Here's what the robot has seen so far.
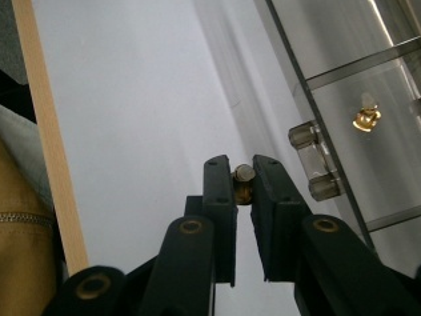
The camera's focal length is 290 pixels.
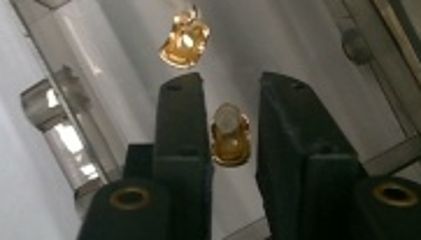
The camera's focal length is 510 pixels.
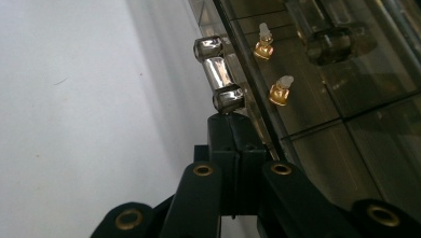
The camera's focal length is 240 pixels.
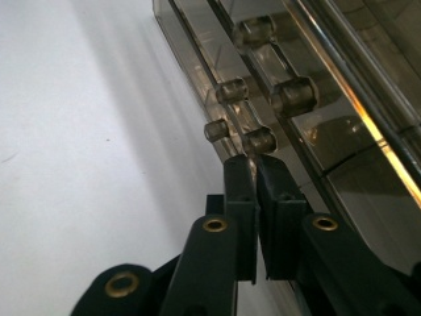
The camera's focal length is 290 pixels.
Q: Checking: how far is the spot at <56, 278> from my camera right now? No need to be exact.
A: 136 mm.
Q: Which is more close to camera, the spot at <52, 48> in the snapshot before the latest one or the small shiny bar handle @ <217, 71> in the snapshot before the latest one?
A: The small shiny bar handle @ <217, 71> in the snapshot before the latest one.
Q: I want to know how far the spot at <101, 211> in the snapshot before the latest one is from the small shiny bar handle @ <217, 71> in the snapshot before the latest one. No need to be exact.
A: 98 mm.
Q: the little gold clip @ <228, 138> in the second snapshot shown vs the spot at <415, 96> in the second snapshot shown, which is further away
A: The spot at <415, 96> in the second snapshot shown.
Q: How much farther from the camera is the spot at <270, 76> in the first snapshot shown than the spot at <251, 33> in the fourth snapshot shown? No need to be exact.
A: 94 mm.
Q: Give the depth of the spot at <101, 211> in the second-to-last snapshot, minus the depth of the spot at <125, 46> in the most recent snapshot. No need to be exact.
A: -62 mm.
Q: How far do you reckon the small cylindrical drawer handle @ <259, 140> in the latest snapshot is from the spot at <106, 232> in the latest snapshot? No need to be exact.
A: 95 mm.
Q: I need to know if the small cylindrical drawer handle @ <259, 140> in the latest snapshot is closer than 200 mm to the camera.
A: Yes.
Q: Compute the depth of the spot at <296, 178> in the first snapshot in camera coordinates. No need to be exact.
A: 174 mm.
